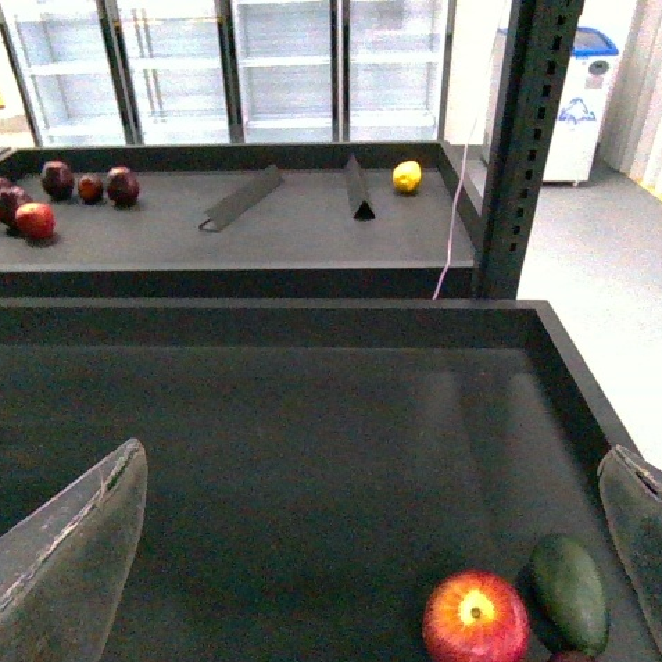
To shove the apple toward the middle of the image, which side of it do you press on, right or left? right
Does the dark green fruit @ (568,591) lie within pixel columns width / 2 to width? yes
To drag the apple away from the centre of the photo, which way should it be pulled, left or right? right
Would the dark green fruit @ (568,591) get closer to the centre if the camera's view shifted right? yes
